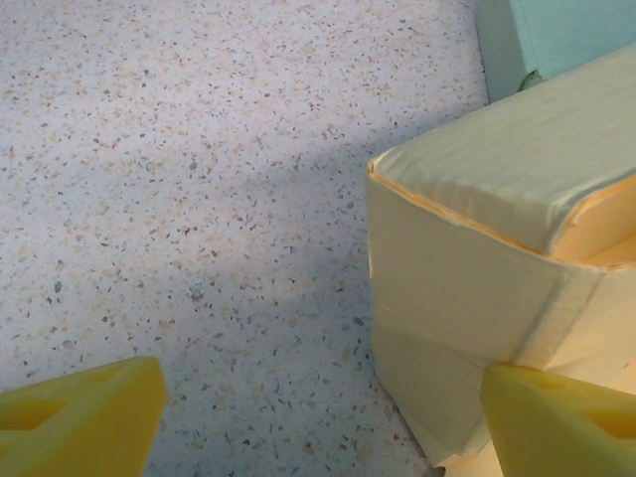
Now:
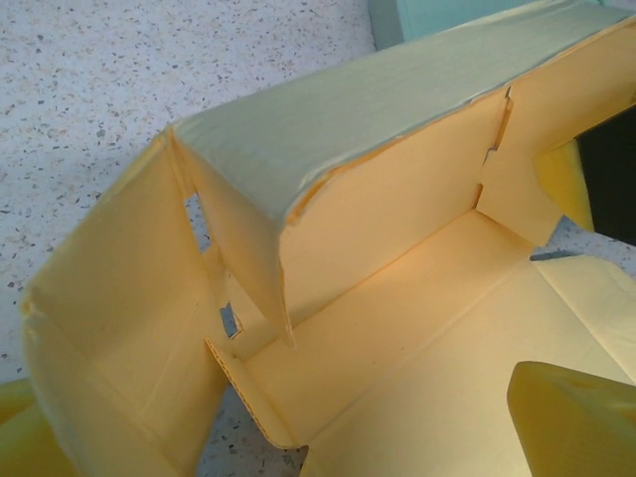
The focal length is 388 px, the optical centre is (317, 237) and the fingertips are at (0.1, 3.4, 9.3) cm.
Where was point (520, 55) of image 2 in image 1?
out of view
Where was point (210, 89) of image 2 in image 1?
[300, 118]
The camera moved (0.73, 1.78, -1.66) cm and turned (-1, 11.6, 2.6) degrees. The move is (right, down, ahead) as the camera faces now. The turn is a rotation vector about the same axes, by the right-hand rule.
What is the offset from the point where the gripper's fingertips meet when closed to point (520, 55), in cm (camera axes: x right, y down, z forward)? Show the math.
In image 1: out of view, so can't triangulate
Depth by eye ≈ 10.2 cm
Right of the camera = (x - centre x) · depth / focal length = (520 - 317) · 10.2 / 388 = 5.3 cm
Down from the camera = (y - centre y) · depth / focal length = (55 - 237) · 10.2 / 388 = -4.8 cm
Offset = (right, down, depth) - fingertips = (5.3, -4.8, 10.2) - (0.1, 3.4, 9.3) = (5.2, -8.2, 0.9) cm
Between the fingers? no
